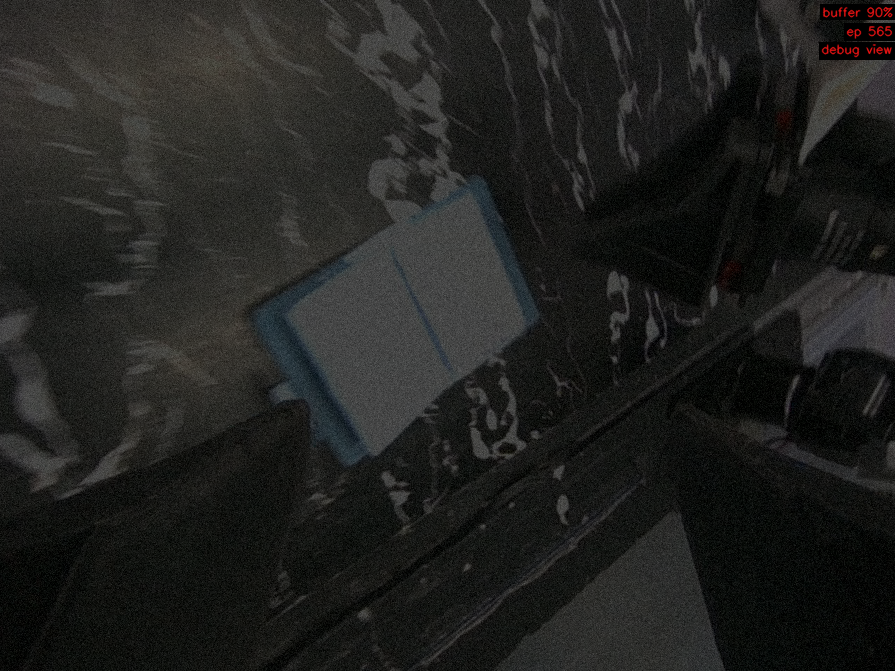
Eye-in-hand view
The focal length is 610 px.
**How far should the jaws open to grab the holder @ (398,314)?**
Best guess: 10.0 cm.

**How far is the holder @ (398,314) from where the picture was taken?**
Depth: 34.7 cm.

